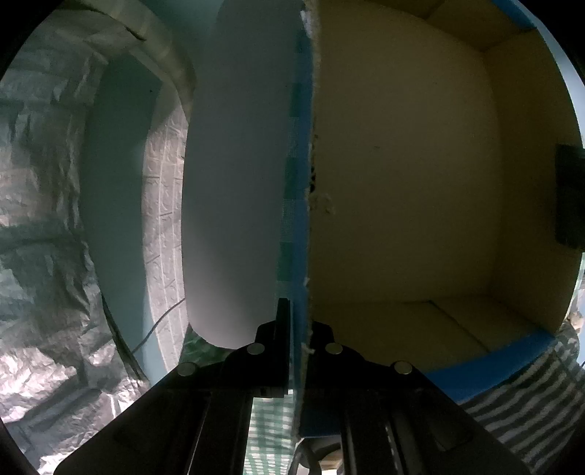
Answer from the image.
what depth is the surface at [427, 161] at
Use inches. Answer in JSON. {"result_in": 5.5}
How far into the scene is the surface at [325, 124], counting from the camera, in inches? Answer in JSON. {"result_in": 5.2}
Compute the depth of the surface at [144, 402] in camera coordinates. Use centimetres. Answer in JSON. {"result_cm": 4.5}
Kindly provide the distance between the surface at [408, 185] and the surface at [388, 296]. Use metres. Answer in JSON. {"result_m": 0.087}
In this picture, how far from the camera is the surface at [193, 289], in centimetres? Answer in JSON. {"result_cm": 16.0}
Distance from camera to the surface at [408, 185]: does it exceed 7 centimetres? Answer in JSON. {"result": true}
